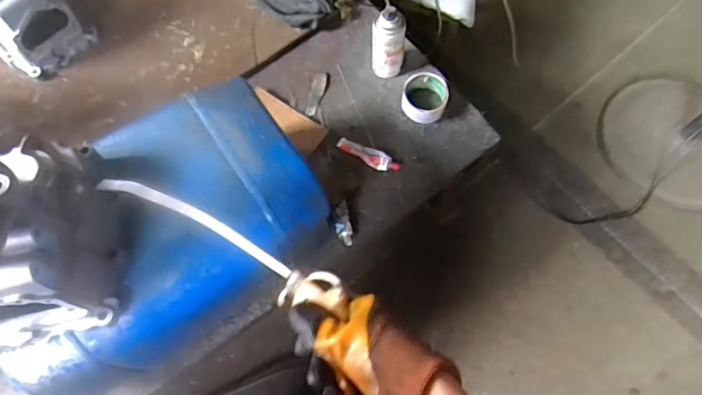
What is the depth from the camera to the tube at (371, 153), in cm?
92.0
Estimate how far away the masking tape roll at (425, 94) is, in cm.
95.9
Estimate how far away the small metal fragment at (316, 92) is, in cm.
99.9
